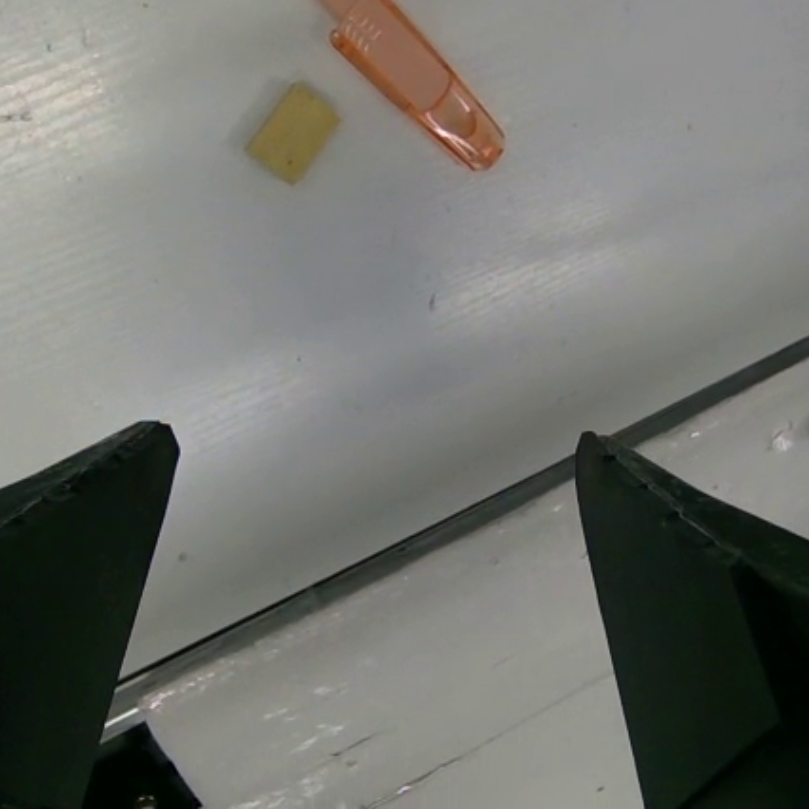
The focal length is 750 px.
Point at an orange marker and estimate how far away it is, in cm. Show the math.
Location: (373, 35)
Edges: (368, 76), (416, 28)
Apparent size = √((416 − 368)² + (76 − 28)²) = 68 px
True size ≈ 2.6 cm
Depth = focal length × true size ÷ apparent size = 750 × 2.6 ÷ 68 = 28.7 cm
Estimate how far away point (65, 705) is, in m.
0.105
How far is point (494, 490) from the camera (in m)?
0.380
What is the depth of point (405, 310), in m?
0.332
